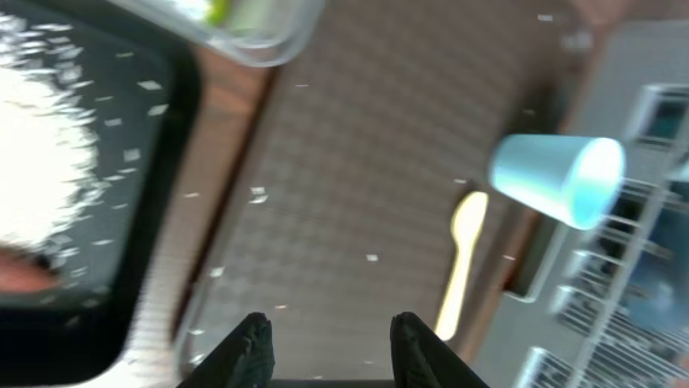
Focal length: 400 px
which one closer to camera, the spot at pixel (385, 26) or the spot at pixel (605, 155)? -> It's the spot at pixel (385, 26).
Please report the distance between the lens and the spot at pixel (12, 302). In cm, please. -> It's 20.7 centimeters away.
How far off is the spot at pixel (443, 52) from whoever took this picture? In cm, please. -> The depth is 32.0 centimeters.
